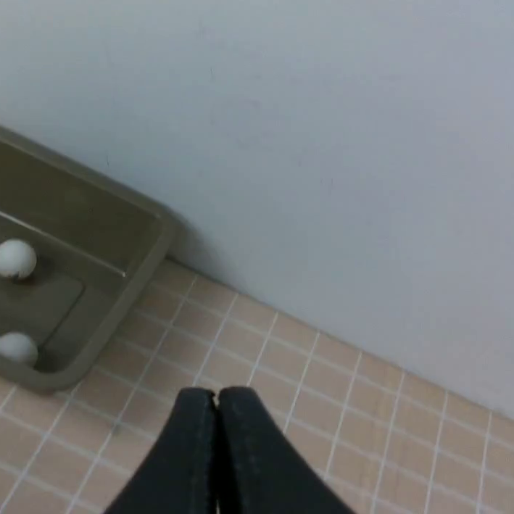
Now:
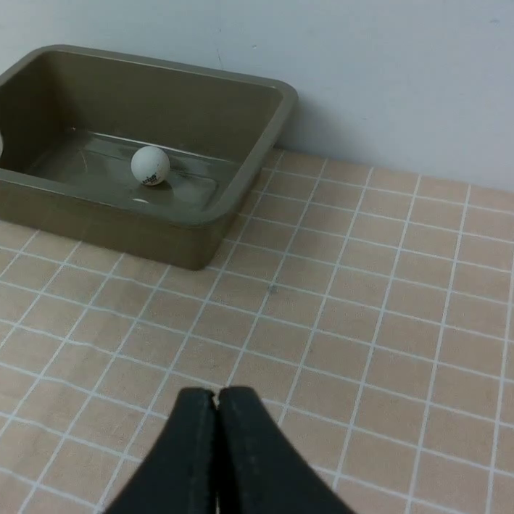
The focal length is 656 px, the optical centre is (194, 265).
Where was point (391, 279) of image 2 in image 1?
hidden
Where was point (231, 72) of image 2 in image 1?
[116, 182]
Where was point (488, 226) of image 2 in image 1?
[325, 382]
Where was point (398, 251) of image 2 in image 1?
hidden
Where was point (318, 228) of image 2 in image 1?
[173, 359]
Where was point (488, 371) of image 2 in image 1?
out of view
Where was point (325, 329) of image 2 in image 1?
hidden
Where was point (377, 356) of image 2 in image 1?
out of view
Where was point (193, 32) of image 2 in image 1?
[84, 131]
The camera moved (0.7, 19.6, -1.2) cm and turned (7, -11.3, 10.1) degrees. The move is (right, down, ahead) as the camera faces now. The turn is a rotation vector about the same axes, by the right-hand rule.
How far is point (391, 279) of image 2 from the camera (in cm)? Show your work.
In image 1: hidden, so can't triangulate
Depth ≈ 57.5 cm
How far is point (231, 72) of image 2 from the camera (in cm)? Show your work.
In image 1: (116, 182)
Lens distortion: small
With the camera's turn undone = (116, 182) rotated by (-7, 11.3, -10.1) degrees = (239, 266)
Parallax in y = 266 - 72 = 194 px
Pixels from centre = 266 - 265 = 1 px
Depth = (focal length × move down - pixels from centre × move ahead) / parallax = (656 × 19.6 - 1 × (-1.2)) / 194 = (12857.6 - (-1.2)) / 194 = 12858.8 / 194 = 66.3 cm
